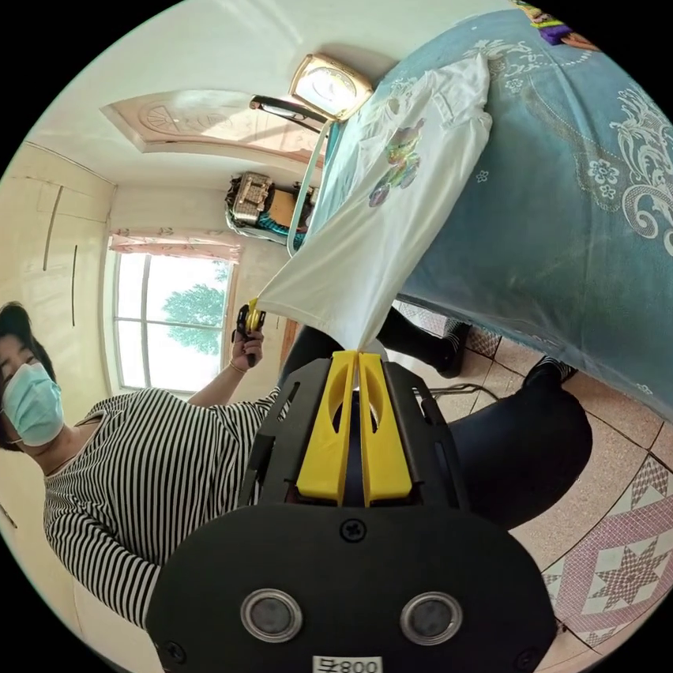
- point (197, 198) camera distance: 218.5 centimeters.
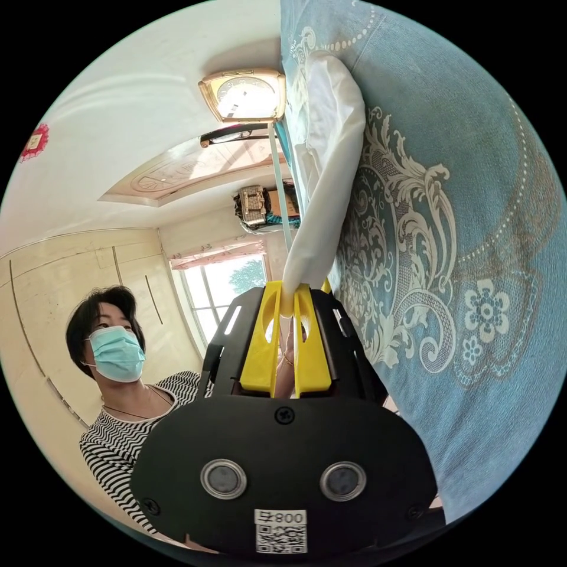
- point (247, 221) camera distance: 197.2 centimeters.
